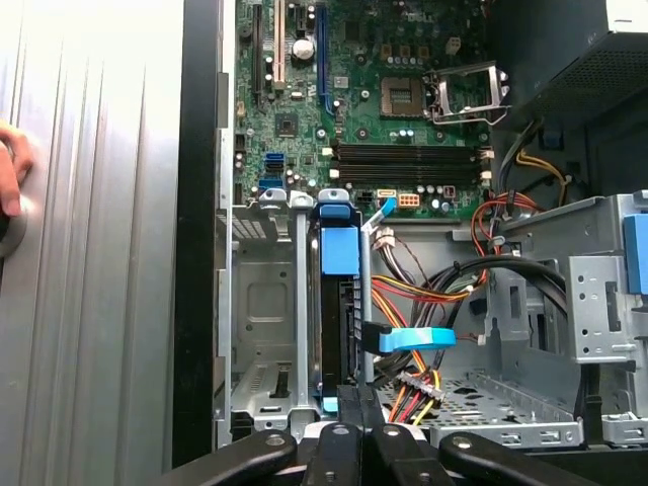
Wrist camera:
Q1. Determine whether the surface at column 516, row 459 is positioned farther from the camera than the surface at column 141, row 350.
A: No
B: Yes
A1. A

Q2. Determine whether the surface at column 352, row 264 is positioned farther from the camera than the surface at column 360, row 204.
A: Yes
B: No
A2. B

Q3. Compute the depth of the surface at column 473, row 104 in camera coordinates.
A: 15.3 centimeters
B: 37.6 centimeters
C: 24.0 centimeters
A3. B

Q4. The surface at column 396, row 234 is how far from the camera?
A: 78.5 centimeters
B: 18.1 centimeters
C: 37.7 centimeters
D: 8.7 centimeters
A4. C

Q5. Please determine how far apart the surface at column 352, row 264 and the surface at column 141, row 350 are.
A: 24.1 centimeters
B: 37.5 centimeters
A5. A

